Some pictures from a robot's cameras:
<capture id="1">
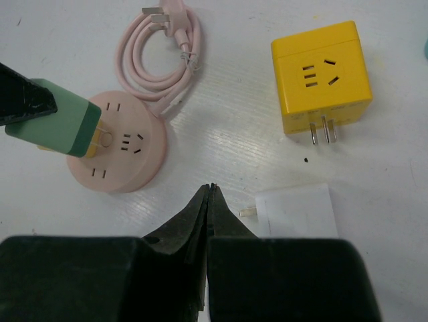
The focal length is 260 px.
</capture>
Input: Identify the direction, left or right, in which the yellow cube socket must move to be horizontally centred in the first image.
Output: left
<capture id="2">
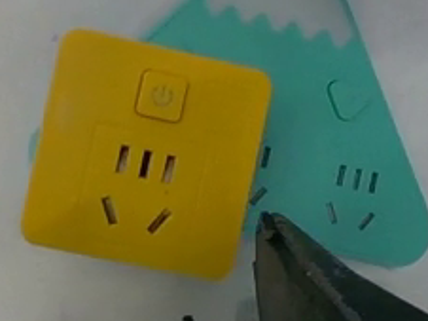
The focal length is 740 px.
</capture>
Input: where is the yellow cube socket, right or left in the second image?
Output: left
